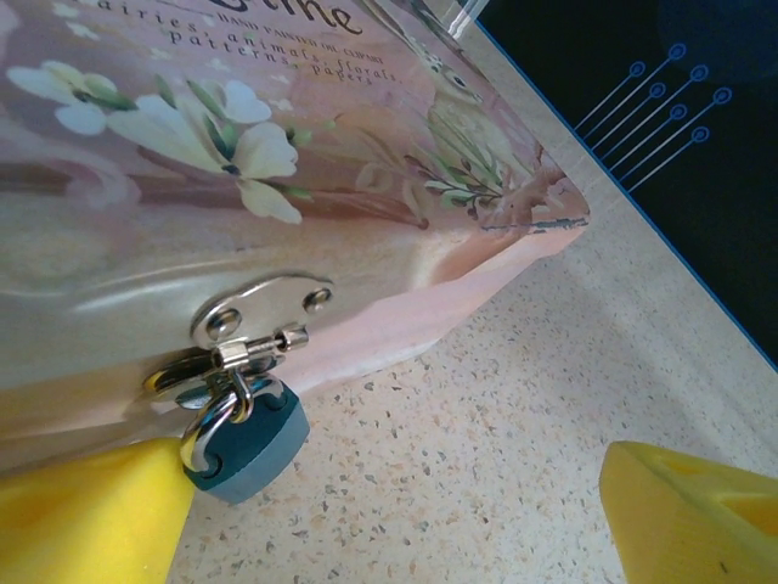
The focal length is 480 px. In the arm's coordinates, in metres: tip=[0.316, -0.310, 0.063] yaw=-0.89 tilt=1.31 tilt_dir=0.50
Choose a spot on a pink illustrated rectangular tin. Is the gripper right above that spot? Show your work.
Pink illustrated rectangular tin: at (182, 146)
Spot straight below the gripper: (285, 537)
Offset right in the picture ≈ -0.057 m
Offset up in the picture ≈ 0.018 m
Picture right, in the arm's axes = (cos(yaw), sin(yaw)) = (cos(-0.89), sin(-0.89)) = (0.629, -0.777)
Picture up, in the arm's axes = (-sin(yaw), cos(yaw)) = (0.777, 0.629)
Move = offset right · picture right + offset up · picture up = -0.057 · (0.629, -0.777) + 0.018 · (0.777, 0.629) = (-0.022, 0.056) m
Target = tip + move = (0.316, -0.310) + (-0.022, 0.056) = (0.294, -0.254) m
Distance to move = √((-0.022)² + 0.056²) = 0.060 m
Lined up (within 0.02 m)? 0.060 ≥ 0.02, so no
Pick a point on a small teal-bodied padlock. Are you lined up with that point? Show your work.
Small teal-bodied padlock: at (251, 441)
Spot straight below the gripper: (285, 537)
Offset right in the picture ≈ -0.026 m
Offset up in the picture ≈ 0.001 m
Picture right, in the arm's axes = (cos(yaw), sin(yaw)) = (cos(-0.89), sin(-0.89)) = (0.629, -0.777)
Picture up, in the arm's axes = (-sin(yaw), cos(yaw)) = (0.777, 0.629)
Move = offset right · picture right + offset up · picture up = -0.026 · (0.629, -0.777) + 0.001 · (0.777, 0.629) = (-0.016, 0.021) m
Target = tip + move = (0.316, -0.310) + (-0.016, 0.021) = (0.300, -0.289) m
Distance to move = √((-0.016)² + 0.021²) = 0.026 m
Lined up (within 0.02 m)? 0.026 ≥ 0.02, so no
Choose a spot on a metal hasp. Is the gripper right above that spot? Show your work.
Metal hasp: at (260, 310)
Spot straight below the gripper: (285, 537)
Offset right in the picture ≈ -0.038 m
Offset up in the picture ≈ 0.004 m
Picture right, in the arm's axes = (cos(yaw), sin(yaw)) = (cos(-0.89), sin(-0.89)) = (0.629, -0.777)
Picture up, in the arm's axes = (-sin(yaw), cos(yaw)) = (0.777, 0.629)
Move = offset right · picture right + offset up · picture up = -0.038 · (0.629, -0.777) + 0.004 · (0.777, 0.629) = (-0.021, 0.032) m
Target = tip + move = (0.316, -0.310) + (-0.021, 0.032) = (0.295, -0.278) m
Distance to move = √((-0.021)² + 0.032²) = 0.038 m
Lined up (within 0.02 m)? 0.038 ≥ 0.02, so no
